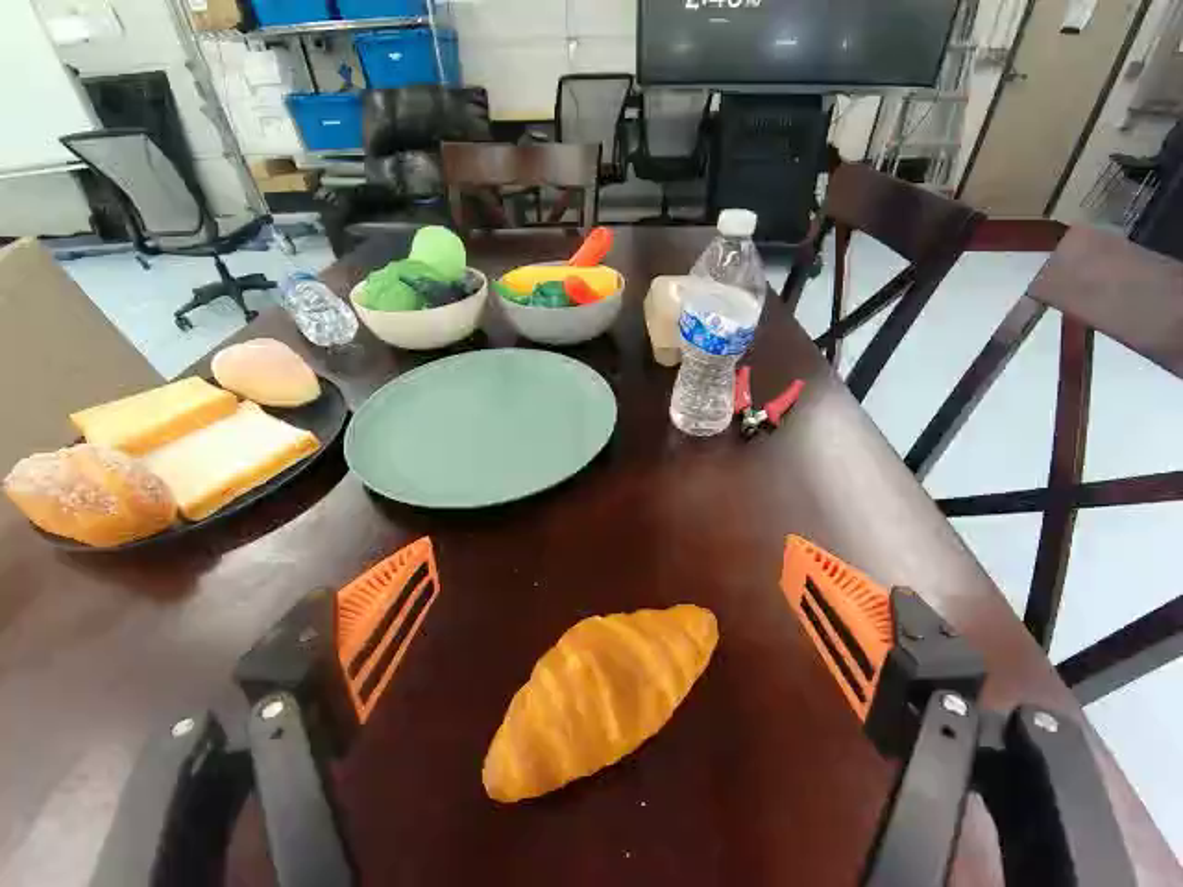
If a zoomed-in crop is centered on the croissant and I want it on the bottle located at [326, 322] instead, which way do I slide the crop, right or left?
Left
With y growing downward, would a filter keeping objects whose y is greater than the y of the bottle located at [326, 322] keep the croissant?
Yes
If the wrist turned the camera toward the bottle located at [326, 322], would it be turning left or right?
Left
If this photo were flipped vertically, which side would the dark plate located at [322, 416] be on, left or right?
Left
Would turning the camera right reduce the error in centring the dark plate located at [322, 416]?
No
